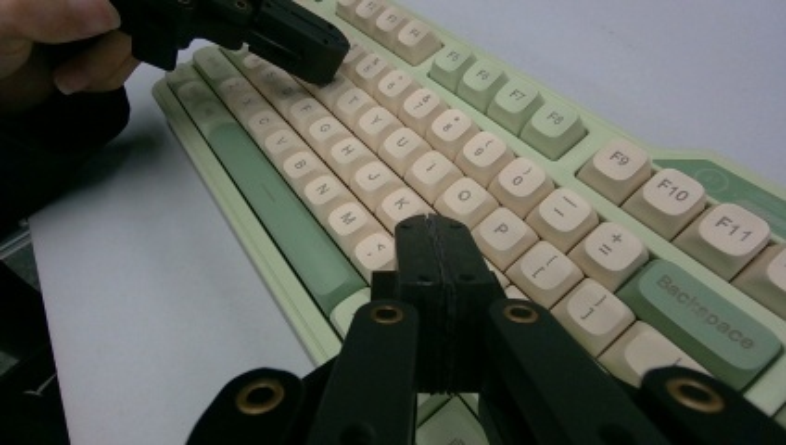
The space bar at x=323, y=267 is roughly 1.7 centimeters across.
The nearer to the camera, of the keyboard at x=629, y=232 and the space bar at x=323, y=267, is the keyboard.
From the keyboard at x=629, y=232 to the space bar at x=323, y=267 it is 10.2 centimeters.
